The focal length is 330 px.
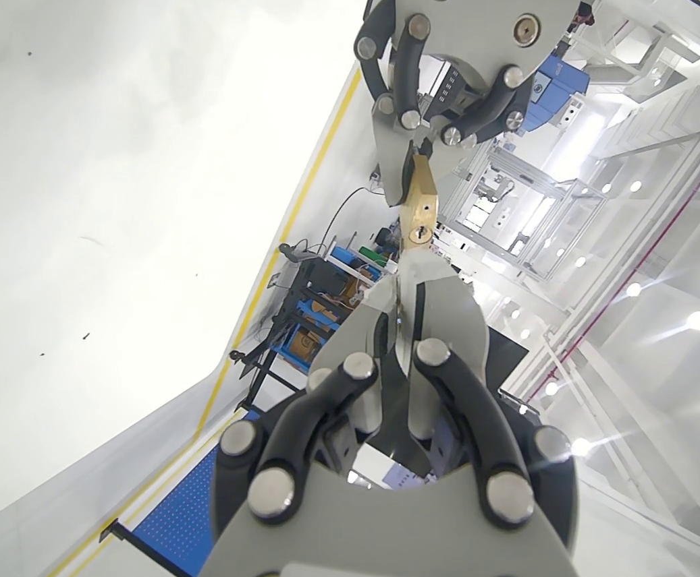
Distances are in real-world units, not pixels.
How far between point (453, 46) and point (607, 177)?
265.03 inches

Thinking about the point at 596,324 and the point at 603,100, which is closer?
the point at 596,324

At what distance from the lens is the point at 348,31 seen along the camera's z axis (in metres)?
0.40

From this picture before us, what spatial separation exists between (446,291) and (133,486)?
10.400 feet

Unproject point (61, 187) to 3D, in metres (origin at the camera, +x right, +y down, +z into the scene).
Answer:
(-0.209, -0.073, 0.238)

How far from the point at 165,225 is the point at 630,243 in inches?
198.98

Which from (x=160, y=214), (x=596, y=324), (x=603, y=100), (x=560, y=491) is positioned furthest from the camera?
(x=603, y=100)

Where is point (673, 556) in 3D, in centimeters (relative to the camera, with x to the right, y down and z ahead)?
(260.8, 220.3, 219.8)

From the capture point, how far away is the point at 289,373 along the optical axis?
3091 mm

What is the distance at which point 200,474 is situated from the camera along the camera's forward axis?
9.402 ft

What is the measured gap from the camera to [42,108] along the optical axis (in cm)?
19.7

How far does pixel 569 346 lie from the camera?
421.1 cm

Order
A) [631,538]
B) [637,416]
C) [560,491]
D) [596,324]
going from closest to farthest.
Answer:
[560,491]
[631,538]
[637,416]
[596,324]

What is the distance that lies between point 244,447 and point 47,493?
2329 mm

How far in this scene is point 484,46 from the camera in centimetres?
11.7

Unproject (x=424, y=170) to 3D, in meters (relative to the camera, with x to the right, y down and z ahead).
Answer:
(0.036, -0.055, 0.147)

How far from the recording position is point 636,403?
9.890 ft

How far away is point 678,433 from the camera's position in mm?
2524

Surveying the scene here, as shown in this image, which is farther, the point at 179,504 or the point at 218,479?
the point at 179,504

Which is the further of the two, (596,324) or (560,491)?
(596,324)

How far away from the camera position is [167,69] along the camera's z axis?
249 mm

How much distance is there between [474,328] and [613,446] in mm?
4402

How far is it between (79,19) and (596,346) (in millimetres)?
5076
